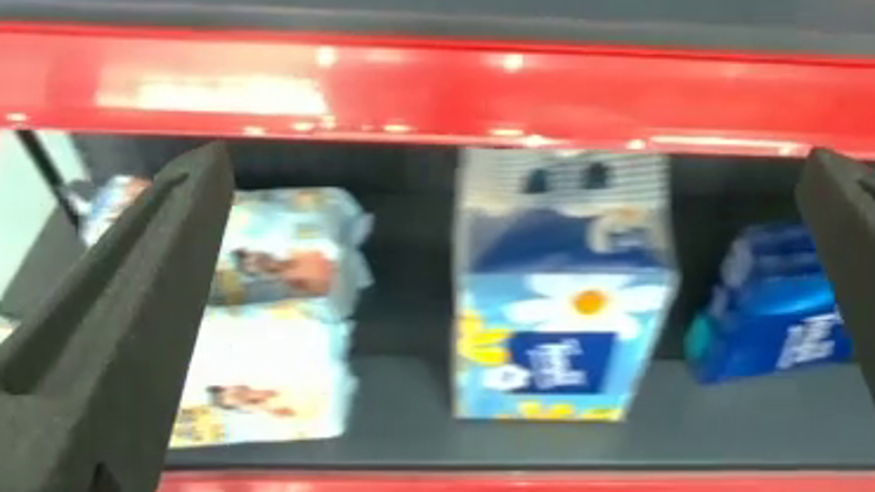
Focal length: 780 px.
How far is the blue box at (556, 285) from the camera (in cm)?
50.8
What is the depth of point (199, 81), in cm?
28.8
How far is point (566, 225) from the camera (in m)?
0.510
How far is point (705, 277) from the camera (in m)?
0.722
